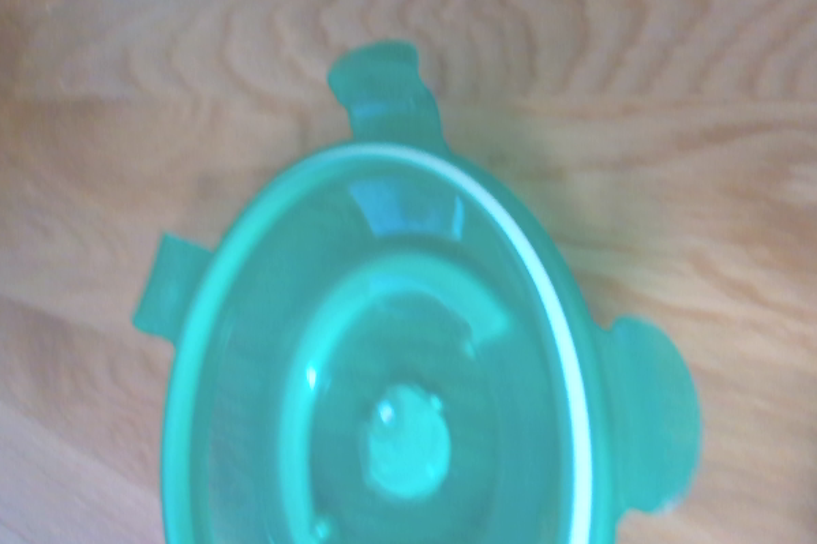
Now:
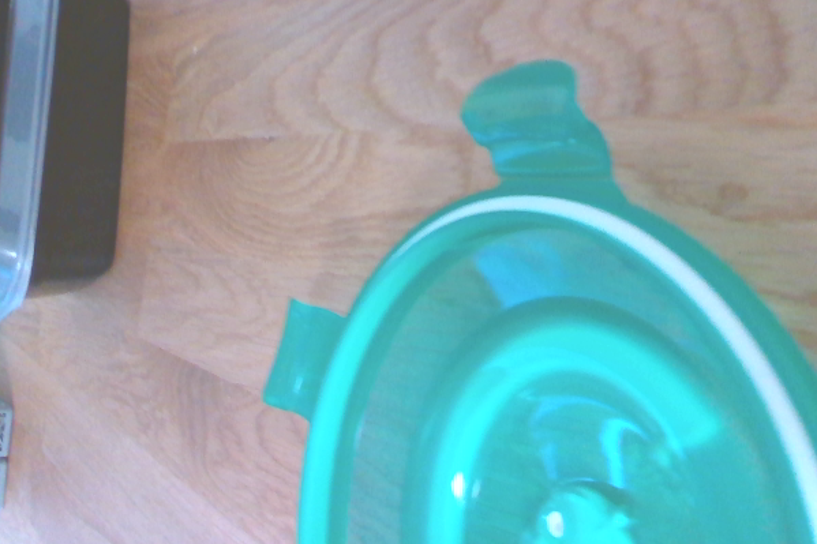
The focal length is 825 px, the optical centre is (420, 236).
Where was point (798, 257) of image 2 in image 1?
[541, 209]
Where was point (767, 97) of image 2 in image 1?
[526, 90]
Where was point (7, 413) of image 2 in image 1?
out of view
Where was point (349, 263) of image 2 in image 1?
[200, 215]
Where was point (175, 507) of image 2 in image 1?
[26, 444]
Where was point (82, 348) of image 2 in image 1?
out of view
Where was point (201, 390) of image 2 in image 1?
[53, 334]
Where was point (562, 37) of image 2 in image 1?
[383, 31]
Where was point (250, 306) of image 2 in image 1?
[103, 254]
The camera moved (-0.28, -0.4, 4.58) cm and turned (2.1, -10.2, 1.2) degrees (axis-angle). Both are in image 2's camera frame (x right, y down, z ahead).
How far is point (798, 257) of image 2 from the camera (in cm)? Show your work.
In image 1: (541, 209)
Lens distortion: small
Corrected for the turn = (541, 209) rotated by (-2.1, 10.2, -1.2) degrees = (696, 235)
Disparity in x = 696 − 798 = -102 px
Pixels from centre = 696 − 420 = 276 px
Depth = (focal length × move right − pixels from centre × move ahead) ÷ disparity = (825 × (-0.28) − 276 × 4.58) ÷ (-102) = (-231 − 1264.08) ÷ (-102) = -1495.08 ÷ (-102) = 14.7 cm
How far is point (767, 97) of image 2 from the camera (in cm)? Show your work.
In image 1: (526, 90)
Lens distortion: small
Corrected for the turn = (526, 90) rotated by (-2.1, 10.2, -1.2) degrees = (676, 112)
Disparity in x = 676 − 767 = -91 px
Pixels from centre = 676 − 420 = 256 px
Depth = (focal length × move right − pixels from centre × move ahead) ÷ disparity = (825 × (-0.28) − 256 × 4.58) ÷ (-91) = (-231 − 1172.48) ÷ (-91) = -1403.48 ÷ (-91) = 15.4 cm
